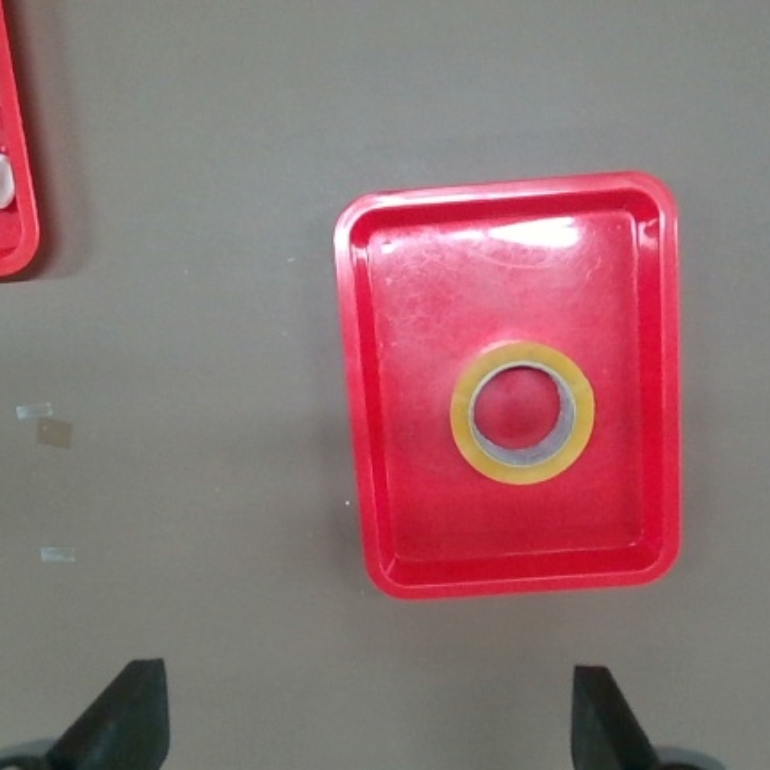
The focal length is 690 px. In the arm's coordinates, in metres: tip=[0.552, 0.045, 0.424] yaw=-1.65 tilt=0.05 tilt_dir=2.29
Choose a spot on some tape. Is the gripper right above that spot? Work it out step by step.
Tape: pixel (542, 462)
Spot straight below the gripper: (422, 423)
Offset right in the picture ≈ 0.095 m
Offset up in the picture ≈ -0.024 m
Picture right, in the arm's axes = (cos(yaw), sin(yaw)) = (cos(-1.65), sin(-1.65)) = (-0.079, -0.997)
Picture up, in the arm's axes = (-sin(yaw), cos(yaw)) = (0.997, -0.079)
Move = offset right × picture right + offset up × picture up = 0.095 × (-0.079, -0.997) + (-0.024) × (0.997, -0.079) = (-0.031, -0.093) m
Goal = tip + move = (0.552, 0.045) + (-0.031, -0.093) = (0.521, -0.048) m
Length of the move = √((-0.031)² + (-0.093)²) = 0.098 m
Lined up (within 0.02 m)? 0.098 ≥ 0.02, so no
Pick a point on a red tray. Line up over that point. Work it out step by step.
Red tray: pixel (455, 275)
Spot straight below the gripper: (422, 423)
Offset right in the picture ≈ 0.028 m
Offset up in the picture ≈ 0.123 m
Picture right, in the arm's axes = (cos(yaw), sin(yaw)) = (cos(-1.65), sin(-1.65)) = (-0.079, -0.997)
Picture up, in the arm's axes = (-sin(yaw), cos(yaw)) = (0.997, -0.079)
Move = offset right × picture right + offset up × picture up = 0.028 × (-0.079, -0.997) + 0.123 × (0.997, -0.079) = (0.120, -0.038) m
Goal = tip + move = (0.552, 0.045) + (0.120, -0.038) = (0.672, 0.007) m
Length of the move = √(0.120² + (-0.038)²) = 0.126 m
Lined up before the move (within 0.02 m)? 0.126 ≥ 0.02, so no
